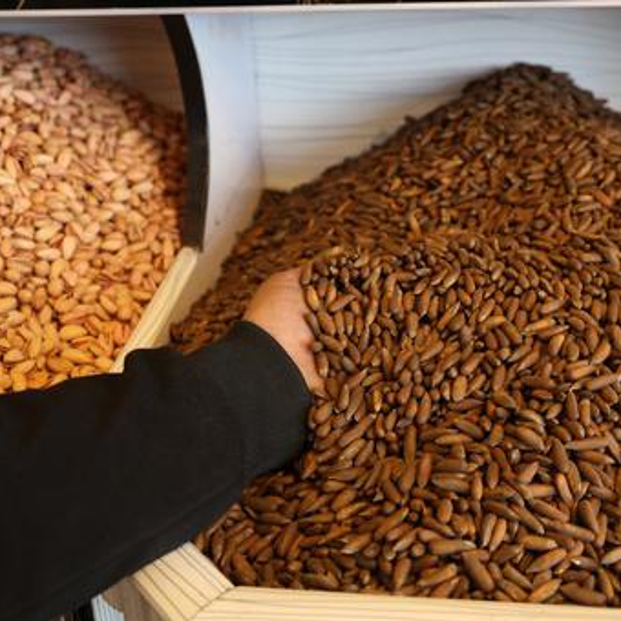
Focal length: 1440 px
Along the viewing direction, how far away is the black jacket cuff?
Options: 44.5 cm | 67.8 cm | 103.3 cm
103.3 cm
